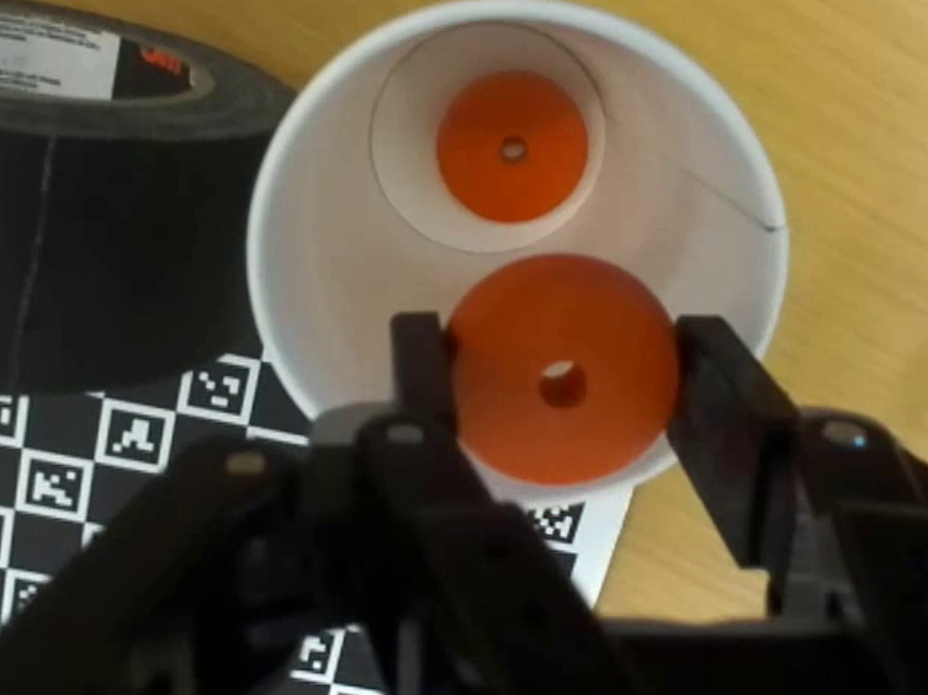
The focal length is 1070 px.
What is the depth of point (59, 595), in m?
0.097
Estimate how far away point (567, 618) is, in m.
0.088
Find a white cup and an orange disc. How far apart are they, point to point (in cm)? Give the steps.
White cup: at (367, 244), depth ≈ 25.0 cm
Orange disc: at (510, 134), depth ≈ 26.6 cm
Difference in the image plane ≈ 4.5 cm
Depth difference = 26.6 - 25.0 = 1.6 cm
Straight-line distance = √(difference in the image plane² + depth difference²) = √(4.5² + 1.6²) = 4.8 cm
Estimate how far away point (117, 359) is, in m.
0.191
